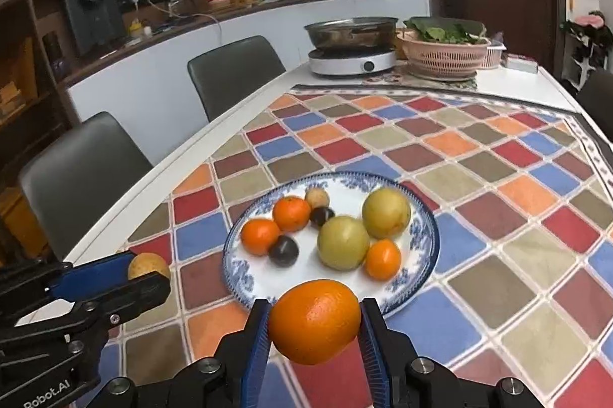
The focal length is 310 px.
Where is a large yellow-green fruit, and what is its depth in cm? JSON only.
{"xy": [386, 208], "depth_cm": 27.9}
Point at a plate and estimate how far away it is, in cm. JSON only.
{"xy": [250, 276], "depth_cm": 28.6}
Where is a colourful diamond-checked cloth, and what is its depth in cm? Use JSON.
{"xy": [554, 285], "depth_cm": 22.4}
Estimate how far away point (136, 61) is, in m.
0.860
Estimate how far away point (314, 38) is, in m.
0.741
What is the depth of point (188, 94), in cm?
111.5
